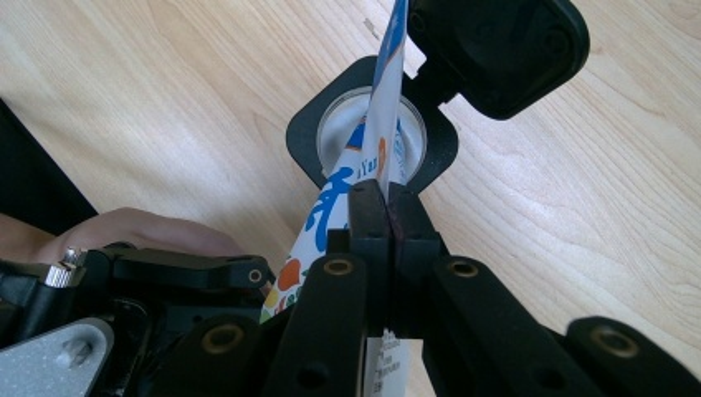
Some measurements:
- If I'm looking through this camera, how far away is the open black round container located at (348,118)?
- The camera depth at the open black round container located at (348,118) is 19.5 cm.
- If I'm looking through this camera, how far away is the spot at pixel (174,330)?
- The camera depth at the spot at pixel (174,330) is 13.3 cm.
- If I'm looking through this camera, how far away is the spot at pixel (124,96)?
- The camera depth at the spot at pixel (124,96) is 27.5 cm.
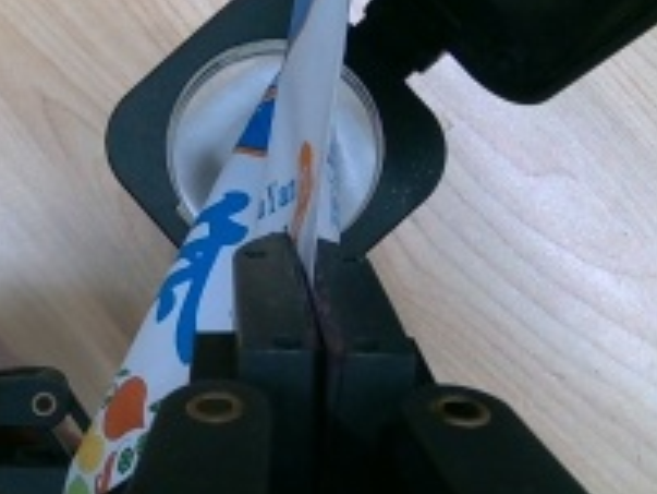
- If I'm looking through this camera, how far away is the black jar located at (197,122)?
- The camera depth at the black jar located at (197,122) is 19.2 cm.
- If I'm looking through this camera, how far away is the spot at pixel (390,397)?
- The camera depth at the spot at pixel (390,397) is 8.1 cm.
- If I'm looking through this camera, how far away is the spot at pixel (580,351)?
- The camera depth at the spot at pixel (580,351) is 27.6 cm.
